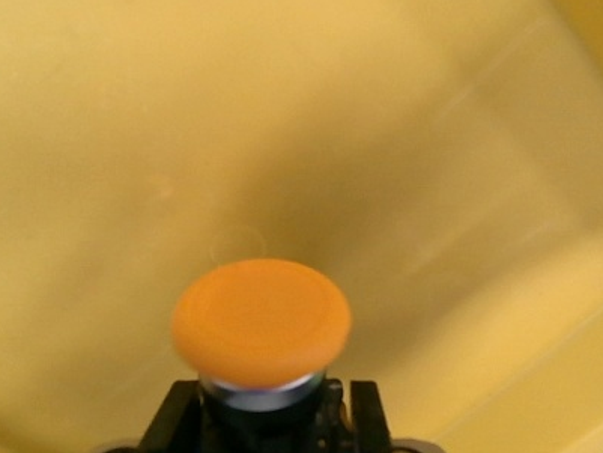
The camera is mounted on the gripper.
> Identify the one closer to the camera: the surface at (531, 109) or the point seen at (262, 321). Answer in JSON.
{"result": "point seen at (262, 321)"}
> Kindly provide the distance between the surface at (253, 167) and the point seen at (262, 321). I need it in cm. Answer in JSON.
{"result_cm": 4.6}
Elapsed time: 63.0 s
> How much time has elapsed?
The elapsed time is 63.0 s.
> Checking: how far is the surface at (400, 95) from my camera right now (cm)? Answer in JSON.
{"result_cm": 15.5}
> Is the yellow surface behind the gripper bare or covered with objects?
The part of the yellow surface in view looks bare, with no objects lying on it.
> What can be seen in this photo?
An orange rounded disc on a metallic collar with black parts below it, in front of a smooth yellow surface.
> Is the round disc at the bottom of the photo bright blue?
No, the round disc is orange.
